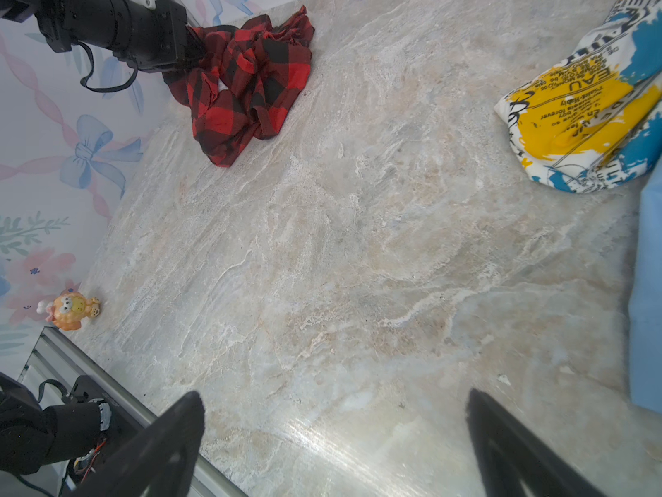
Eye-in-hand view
So is point (279, 361) further from the camera than 20cm, would you say? yes
What's the range from the camera to point (426, 227)? Tell me briefly. The distance from the camera to point (426, 227) is 28.7cm.
does the camera sit more than 30cm from point (308, 166) yes
What distance is point (561, 91) from the camera at? Tell me briefly. In camera coordinates, point (561, 91) has a depth of 24.1cm.
In the actual world, point (497, 435) is how far from point (485, 390)? Tell me briefly. The real-world distance between point (497, 435) and point (485, 390) is approximately 17.7cm.
Which sits closer to the camera, point (552, 443) or point (497, 435), in this frame? Tell me briefly. For point (552, 443) versus point (497, 435), closer to the camera is point (497, 435).
What depth would a depth sensor at the camera report for point (485, 390)? Tell me briefly. From the lens, point (485, 390) is about 22.2cm away.
